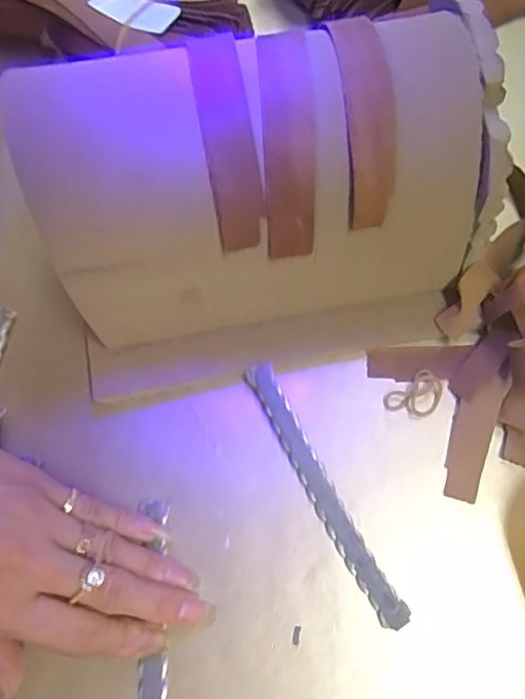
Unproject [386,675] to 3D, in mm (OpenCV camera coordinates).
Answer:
(58, 149, 257)

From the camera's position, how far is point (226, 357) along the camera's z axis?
30.4 cm

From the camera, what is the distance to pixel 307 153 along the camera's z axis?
0.771 ft

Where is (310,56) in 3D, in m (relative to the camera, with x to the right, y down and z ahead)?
(0.021, -0.118, 0.237)

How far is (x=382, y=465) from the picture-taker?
29.0 cm

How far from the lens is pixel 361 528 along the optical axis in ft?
0.916

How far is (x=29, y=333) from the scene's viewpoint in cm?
33.0

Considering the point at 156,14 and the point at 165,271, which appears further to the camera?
the point at 156,14

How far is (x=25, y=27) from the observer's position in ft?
1.172

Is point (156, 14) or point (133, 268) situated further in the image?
point (156, 14)

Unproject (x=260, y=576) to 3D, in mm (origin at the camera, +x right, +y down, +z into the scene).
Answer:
(1, 109, 276)

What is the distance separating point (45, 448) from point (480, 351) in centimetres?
22.8

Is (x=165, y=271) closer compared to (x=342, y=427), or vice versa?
(x=165, y=271)

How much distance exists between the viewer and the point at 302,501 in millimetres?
283

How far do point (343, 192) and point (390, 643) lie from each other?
8.07 inches

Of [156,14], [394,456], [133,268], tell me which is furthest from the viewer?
[156,14]

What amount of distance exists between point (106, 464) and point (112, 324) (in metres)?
0.072

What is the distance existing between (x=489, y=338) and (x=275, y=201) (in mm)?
138

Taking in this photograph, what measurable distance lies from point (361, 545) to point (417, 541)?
2.9 centimetres

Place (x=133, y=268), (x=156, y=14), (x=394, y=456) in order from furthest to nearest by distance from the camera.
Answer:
1. (x=156, y=14)
2. (x=394, y=456)
3. (x=133, y=268)

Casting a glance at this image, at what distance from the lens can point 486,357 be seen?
294 mm

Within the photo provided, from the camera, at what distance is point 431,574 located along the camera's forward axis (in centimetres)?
27.1

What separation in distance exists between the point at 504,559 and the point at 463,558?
2.0cm
